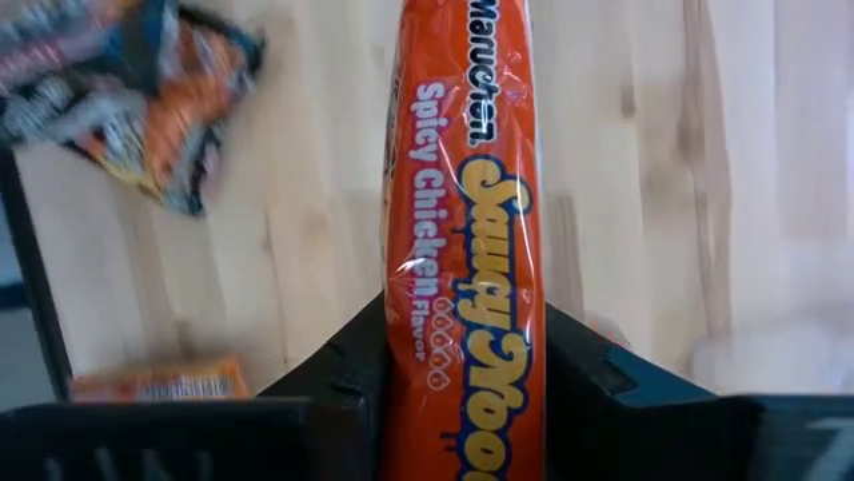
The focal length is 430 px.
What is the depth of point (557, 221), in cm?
29.8
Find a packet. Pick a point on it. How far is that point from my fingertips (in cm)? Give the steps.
Where the fingertips would meet: pixel (466, 313), depth ≈ 10.9 cm
Packet: pixel (461, 211), depth ≈ 7.2 cm
Forward = object depth − fingertip depth = 7.2 − 10.9 = -3.7 cm
Right of the fingertips ≈ -0.4 cm
Down from the fingertips ≈ -2.3 cm
Straight-line distance = √(forward² + right² + down²) = √((-3.7)² + (-0.4)² + (-2.3)²) = 4.4 cm
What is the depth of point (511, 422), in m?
0.07
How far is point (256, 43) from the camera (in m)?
0.29
